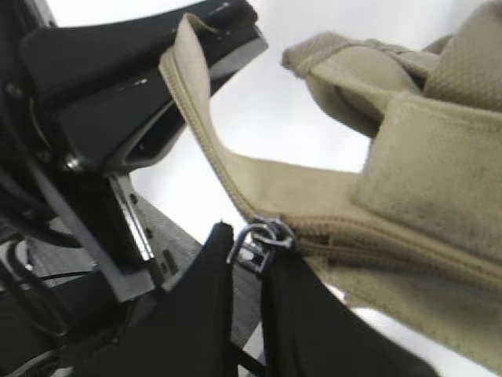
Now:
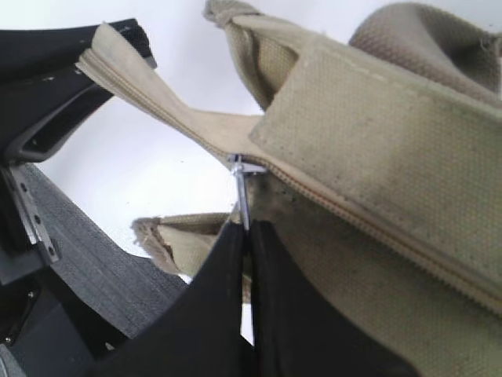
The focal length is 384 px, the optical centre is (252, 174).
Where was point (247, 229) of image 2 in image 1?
on the gripper
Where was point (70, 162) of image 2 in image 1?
[150, 173]
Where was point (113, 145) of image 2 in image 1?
[188, 153]
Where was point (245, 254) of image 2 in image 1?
on the gripper
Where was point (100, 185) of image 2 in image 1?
[179, 193]
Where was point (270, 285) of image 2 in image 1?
on the gripper
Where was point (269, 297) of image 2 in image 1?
on the gripper
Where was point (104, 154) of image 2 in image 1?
[180, 163]
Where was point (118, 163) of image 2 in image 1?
[194, 170]
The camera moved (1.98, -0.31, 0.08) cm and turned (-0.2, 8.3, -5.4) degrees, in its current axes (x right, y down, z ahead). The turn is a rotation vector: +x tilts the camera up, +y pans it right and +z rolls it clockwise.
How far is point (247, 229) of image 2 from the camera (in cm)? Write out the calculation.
Same point in image 1: it moves with the camera, so can't triangulate
Estimated depth ≈ 11.3 cm
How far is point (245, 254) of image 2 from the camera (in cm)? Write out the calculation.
Same point in image 1: it moves with the camera, so can't triangulate
Estimated depth ≈ 10.4 cm
